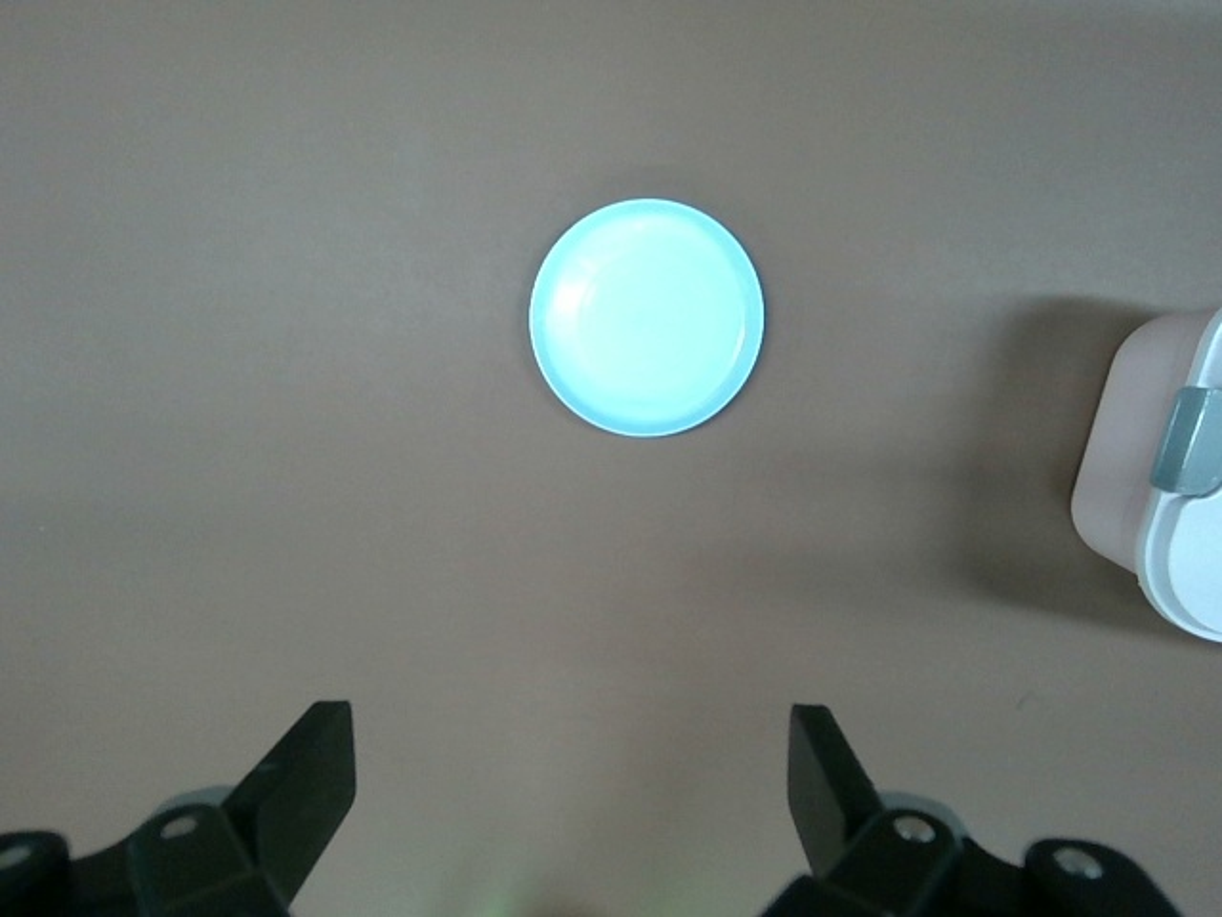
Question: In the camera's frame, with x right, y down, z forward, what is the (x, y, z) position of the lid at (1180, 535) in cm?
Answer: 34.9, 4.3, 45.4

